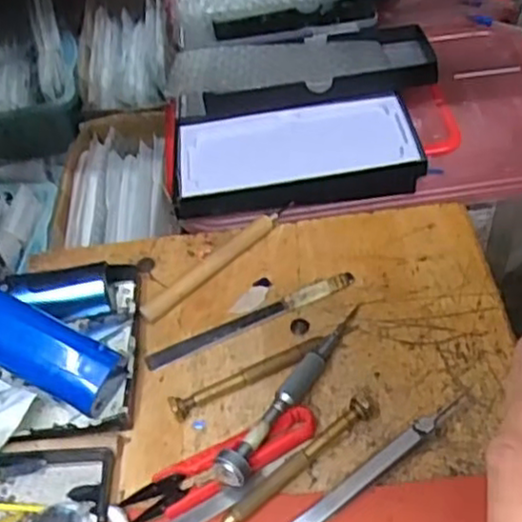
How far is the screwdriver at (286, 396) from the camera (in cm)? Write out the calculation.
Edges: (355, 306), (226, 486)
Real size across the view ≈ 11.3 cm
Size in the image = √((355 − 226)² + (486 − 306)²) = 221 px
Focal length ≈ 700 px
Depth = focal length × real size / size in the image = 700 × 11.3 / 221 = 35.8 cm
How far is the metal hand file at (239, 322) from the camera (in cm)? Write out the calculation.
Edges: (145, 364), (353, 275)
Real size across the view ≈ 13.1 cm
Size in the image = √((353 − 145)² + (364 − 275)²) = 226 px
Depth = focal length × real size / size in the image = 700 × 13.1 / 226 = 40.6 cm
